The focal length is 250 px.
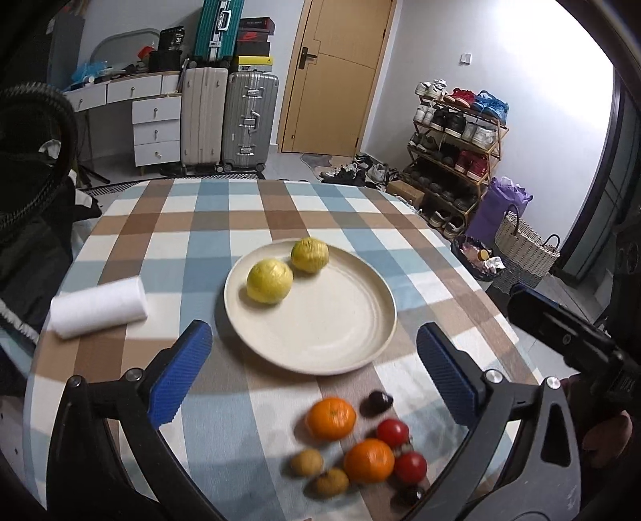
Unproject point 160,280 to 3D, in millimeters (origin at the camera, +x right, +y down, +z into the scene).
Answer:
(-196, 38, 271)

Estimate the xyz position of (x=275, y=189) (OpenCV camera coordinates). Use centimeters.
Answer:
(-8.5, -13.7, 53.3)

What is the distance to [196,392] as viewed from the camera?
180mm

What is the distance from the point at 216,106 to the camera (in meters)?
1.320

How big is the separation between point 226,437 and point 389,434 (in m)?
0.137

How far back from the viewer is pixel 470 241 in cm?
89.8

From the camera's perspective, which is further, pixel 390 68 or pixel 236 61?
pixel 390 68

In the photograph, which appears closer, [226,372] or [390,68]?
[226,372]

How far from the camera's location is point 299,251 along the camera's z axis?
310 millimetres

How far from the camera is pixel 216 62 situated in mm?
1178

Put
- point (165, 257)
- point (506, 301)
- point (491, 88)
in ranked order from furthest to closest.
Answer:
1. point (491, 88)
2. point (506, 301)
3. point (165, 257)

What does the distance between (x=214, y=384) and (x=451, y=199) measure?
1.661 metres

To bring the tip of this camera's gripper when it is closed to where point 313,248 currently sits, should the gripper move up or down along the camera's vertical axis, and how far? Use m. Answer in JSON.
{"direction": "up", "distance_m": 0.038}

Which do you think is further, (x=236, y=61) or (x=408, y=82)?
(x=408, y=82)

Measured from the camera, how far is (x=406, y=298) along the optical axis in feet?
1.099

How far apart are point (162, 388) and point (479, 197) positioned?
1.716 m

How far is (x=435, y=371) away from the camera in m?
0.090

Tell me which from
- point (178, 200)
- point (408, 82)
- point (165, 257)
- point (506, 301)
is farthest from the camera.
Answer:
point (408, 82)

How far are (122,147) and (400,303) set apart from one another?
229.1 cm

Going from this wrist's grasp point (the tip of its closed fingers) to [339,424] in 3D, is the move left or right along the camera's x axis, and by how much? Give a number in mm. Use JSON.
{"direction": "right", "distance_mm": 20}

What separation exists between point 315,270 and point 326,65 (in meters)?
2.286

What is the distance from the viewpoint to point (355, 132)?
2.408 metres

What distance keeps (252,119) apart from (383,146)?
140.7cm

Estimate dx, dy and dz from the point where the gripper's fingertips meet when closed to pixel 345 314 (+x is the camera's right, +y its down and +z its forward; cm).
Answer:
(3.9, 4.1, 15.9)

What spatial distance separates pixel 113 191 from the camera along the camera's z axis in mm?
1236

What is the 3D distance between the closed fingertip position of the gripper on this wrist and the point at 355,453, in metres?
0.126

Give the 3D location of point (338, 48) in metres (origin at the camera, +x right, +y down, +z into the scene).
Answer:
(0.230, -1.878, 1.705)
